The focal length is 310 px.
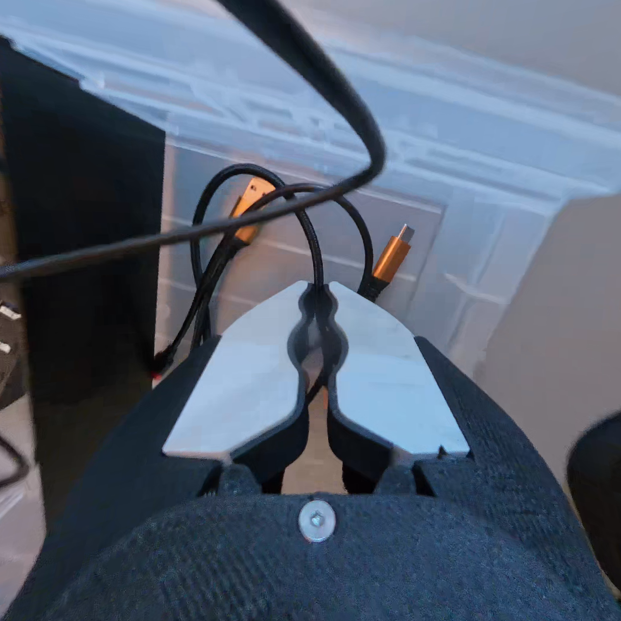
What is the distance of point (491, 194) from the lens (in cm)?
10.0

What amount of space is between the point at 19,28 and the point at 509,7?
15.7cm

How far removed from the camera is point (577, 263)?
0.15 m

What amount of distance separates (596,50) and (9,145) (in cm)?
19.9

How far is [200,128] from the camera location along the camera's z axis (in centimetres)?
13.6

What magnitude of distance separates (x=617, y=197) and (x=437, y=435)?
154 millimetres

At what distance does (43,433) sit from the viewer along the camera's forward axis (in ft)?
0.37

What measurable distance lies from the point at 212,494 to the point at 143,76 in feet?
0.31

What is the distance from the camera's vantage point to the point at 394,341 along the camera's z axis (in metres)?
0.09

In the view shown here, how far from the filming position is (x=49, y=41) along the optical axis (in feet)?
0.22

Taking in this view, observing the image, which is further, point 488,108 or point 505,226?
point 505,226

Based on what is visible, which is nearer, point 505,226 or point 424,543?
point 424,543

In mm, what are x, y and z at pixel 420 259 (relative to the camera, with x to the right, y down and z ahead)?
(56, -26, 156)

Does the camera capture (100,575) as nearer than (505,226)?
Yes

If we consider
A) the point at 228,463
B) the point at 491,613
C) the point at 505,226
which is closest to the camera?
the point at 491,613

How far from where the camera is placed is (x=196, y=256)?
16.0 cm

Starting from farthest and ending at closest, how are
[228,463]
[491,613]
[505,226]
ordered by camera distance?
[505,226]
[228,463]
[491,613]

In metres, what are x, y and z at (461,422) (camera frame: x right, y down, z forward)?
(0.034, 0.025, 0.069)

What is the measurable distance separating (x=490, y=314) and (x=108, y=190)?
144 mm

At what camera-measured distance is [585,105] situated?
0.12m

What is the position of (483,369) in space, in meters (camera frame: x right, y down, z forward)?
(0.099, 0.034, 0.176)

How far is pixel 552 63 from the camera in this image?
122 millimetres

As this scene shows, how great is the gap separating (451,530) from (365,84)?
0.235ft
